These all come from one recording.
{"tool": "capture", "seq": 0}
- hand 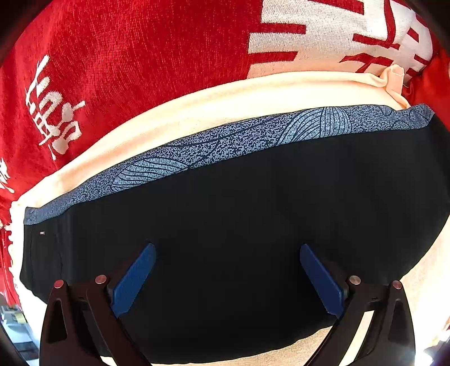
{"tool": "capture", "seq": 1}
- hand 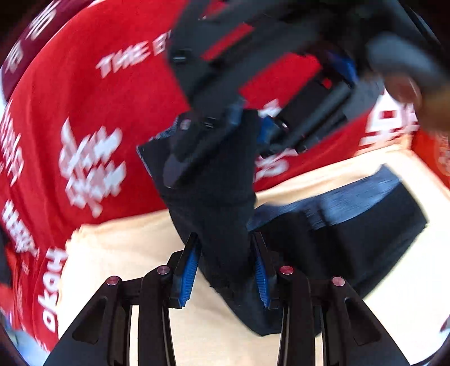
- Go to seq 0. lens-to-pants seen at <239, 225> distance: 14 cm.
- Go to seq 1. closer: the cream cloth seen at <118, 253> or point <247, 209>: Point <247, 209>.
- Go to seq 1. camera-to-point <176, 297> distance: 7 cm.
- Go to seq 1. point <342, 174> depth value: 30 cm.
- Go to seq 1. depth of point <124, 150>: 26 cm.
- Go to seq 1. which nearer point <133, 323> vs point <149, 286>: Point <149, 286>.
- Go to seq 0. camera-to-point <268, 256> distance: 13 cm.
